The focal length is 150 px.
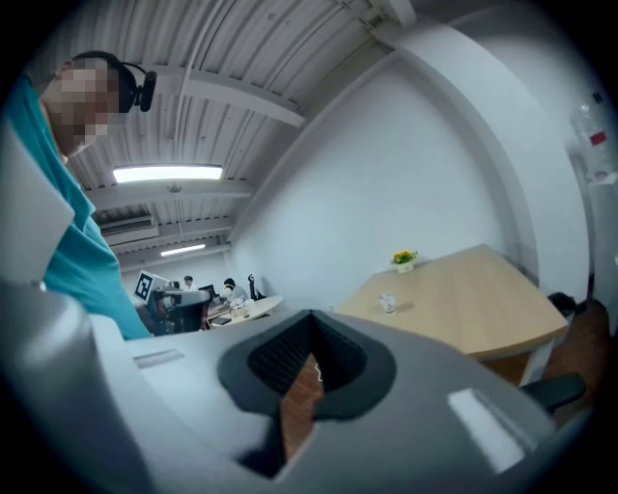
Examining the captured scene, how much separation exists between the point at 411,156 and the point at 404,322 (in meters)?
1.184

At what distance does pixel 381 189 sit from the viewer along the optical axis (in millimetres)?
1157

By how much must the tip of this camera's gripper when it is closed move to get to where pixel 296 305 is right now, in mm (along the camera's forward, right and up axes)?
(2361, -225, -1045)

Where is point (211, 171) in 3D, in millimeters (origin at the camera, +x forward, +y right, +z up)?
(1333, -1086, 807)

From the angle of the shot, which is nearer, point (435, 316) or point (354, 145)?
point (435, 316)

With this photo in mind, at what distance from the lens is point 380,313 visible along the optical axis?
23.99 inches

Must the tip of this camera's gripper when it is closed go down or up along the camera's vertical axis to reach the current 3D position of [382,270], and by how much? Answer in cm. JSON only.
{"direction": "down", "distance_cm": 20.3}

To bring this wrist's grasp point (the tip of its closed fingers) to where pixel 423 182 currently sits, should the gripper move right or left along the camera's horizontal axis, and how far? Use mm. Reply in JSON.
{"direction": "right", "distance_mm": 883}

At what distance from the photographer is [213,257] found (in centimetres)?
473.2

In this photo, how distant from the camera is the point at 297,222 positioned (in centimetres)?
203.1

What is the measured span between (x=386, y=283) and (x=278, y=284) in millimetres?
2220

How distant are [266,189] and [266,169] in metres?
0.396

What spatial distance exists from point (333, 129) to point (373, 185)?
79.2 centimetres

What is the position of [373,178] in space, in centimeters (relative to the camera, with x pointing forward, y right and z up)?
(119.1, 57.2, 58.9)

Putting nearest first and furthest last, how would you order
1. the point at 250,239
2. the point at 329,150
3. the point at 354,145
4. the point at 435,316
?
the point at 435,316, the point at 354,145, the point at 329,150, the point at 250,239

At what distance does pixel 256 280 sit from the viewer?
3.626 m

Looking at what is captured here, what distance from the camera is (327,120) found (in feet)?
4.408

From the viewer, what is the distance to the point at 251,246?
11.077 ft

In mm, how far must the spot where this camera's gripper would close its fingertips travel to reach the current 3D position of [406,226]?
1275

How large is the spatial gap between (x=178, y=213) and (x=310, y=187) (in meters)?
3.085

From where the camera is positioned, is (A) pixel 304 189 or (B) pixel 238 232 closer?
(A) pixel 304 189

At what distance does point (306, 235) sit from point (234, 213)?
111.14 inches

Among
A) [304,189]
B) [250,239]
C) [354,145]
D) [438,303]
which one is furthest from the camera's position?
[250,239]

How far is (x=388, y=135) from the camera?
0.985 meters

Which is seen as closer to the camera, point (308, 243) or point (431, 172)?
point (431, 172)

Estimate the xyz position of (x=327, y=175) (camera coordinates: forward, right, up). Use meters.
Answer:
(1.526, 0.199, 0.770)

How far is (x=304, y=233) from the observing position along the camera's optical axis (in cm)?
197.8
